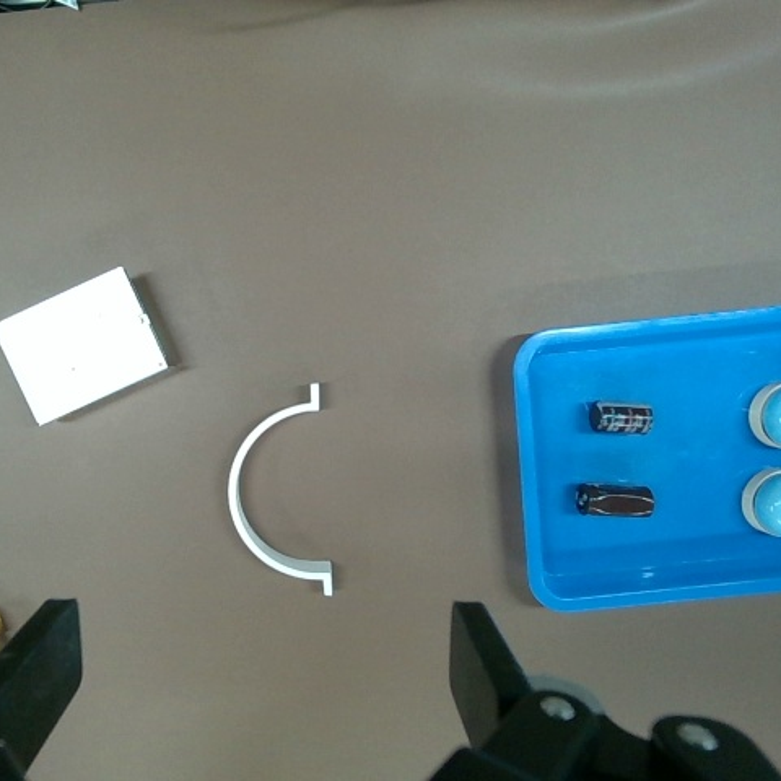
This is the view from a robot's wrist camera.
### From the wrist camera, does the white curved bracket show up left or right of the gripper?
right

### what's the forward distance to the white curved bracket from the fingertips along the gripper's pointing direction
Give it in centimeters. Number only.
41.9

